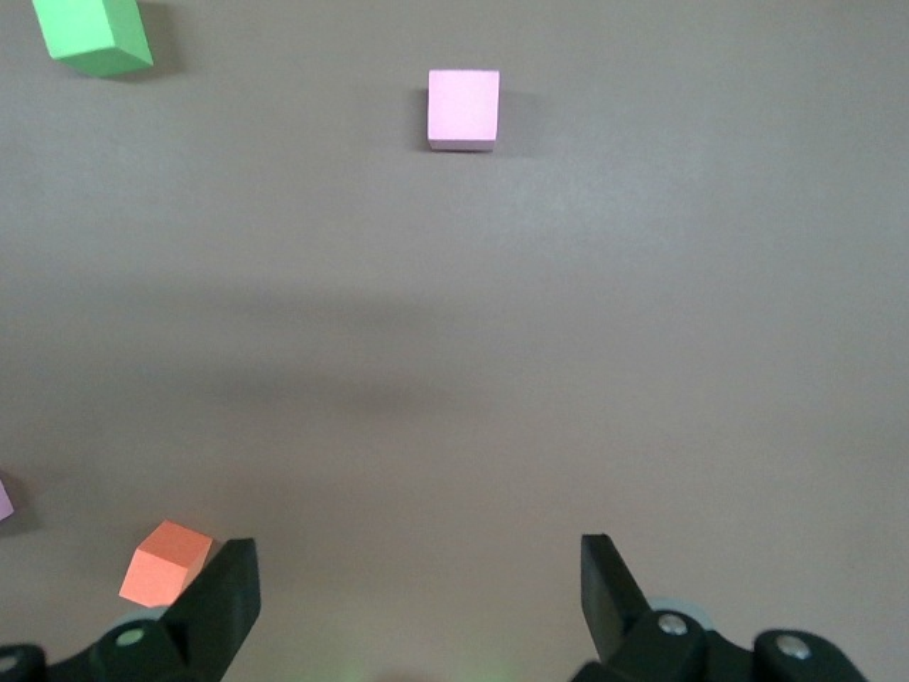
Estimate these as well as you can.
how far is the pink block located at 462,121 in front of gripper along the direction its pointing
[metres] 0.353 meters
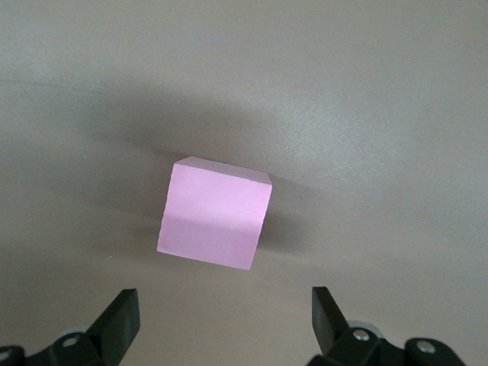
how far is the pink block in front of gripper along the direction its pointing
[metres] 0.028 meters
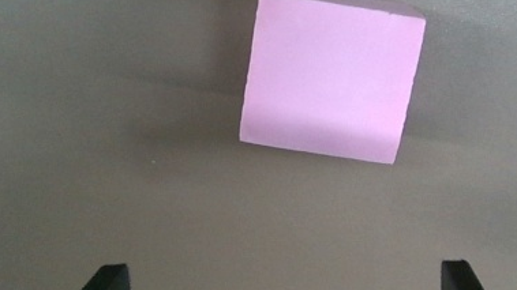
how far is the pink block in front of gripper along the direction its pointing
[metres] 0.044 meters
